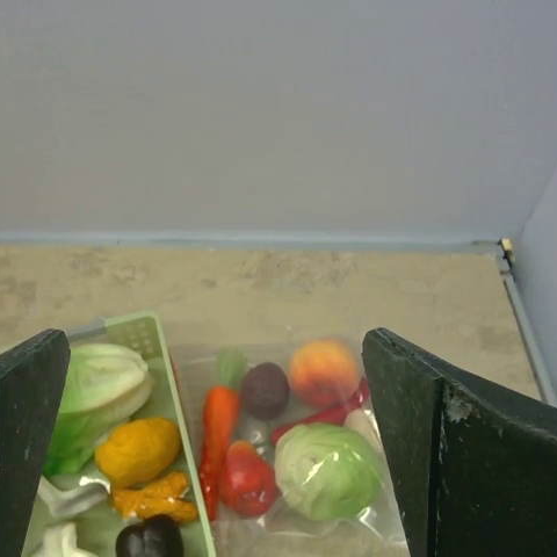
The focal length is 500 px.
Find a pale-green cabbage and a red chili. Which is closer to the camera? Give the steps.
Pale-green cabbage: at (327, 478), depth: about 43.5 cm
Red chili: at (352, 405), depth: about 53.3 cm
Depths: 43.5 < 53.3
Closer to the camera: pale-green cabbage
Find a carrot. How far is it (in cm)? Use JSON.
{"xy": [222, 403], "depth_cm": 55.2}
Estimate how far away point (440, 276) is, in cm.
69.1
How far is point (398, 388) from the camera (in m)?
0.121
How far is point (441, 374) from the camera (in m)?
0.103
